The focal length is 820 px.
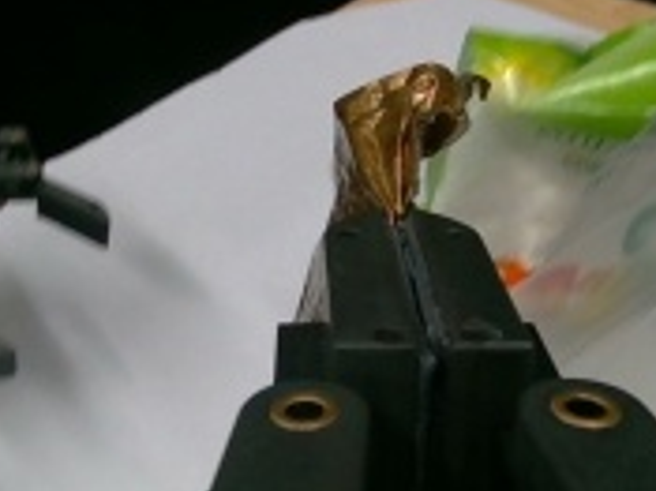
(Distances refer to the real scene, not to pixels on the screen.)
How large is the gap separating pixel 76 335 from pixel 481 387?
14.93 inches

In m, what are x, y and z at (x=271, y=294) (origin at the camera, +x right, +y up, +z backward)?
(-0.029, -0.025, -0.416)

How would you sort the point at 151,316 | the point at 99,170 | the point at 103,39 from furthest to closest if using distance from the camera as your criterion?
the point at 103,39 → the point at 99,170 → the point at 151,316

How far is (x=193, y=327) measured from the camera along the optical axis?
0.412 meters

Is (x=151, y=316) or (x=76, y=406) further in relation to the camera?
(x=151, y=316)

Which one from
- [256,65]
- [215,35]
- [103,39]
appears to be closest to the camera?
[256,65]

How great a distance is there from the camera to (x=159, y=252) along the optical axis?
461mm

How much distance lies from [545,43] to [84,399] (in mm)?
270

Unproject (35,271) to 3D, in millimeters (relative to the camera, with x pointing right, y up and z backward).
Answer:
(-170, -15, -474)

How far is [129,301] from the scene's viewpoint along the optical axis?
0.437 m

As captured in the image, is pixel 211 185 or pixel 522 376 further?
pixel 211 185

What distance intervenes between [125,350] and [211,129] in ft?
0.614

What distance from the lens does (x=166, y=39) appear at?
1329 mm

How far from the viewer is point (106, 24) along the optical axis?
1.259 m

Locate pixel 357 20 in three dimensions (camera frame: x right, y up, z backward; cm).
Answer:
(2.3, 17.0, -61.1)

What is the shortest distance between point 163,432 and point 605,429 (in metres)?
0.322

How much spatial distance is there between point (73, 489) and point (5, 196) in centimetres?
13.6

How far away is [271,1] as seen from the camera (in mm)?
1408

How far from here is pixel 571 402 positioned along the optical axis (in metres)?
0.073

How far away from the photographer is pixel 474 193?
0.273 metres

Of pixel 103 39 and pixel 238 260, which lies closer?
pixel 238 260

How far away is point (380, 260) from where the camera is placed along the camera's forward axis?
10.0cm
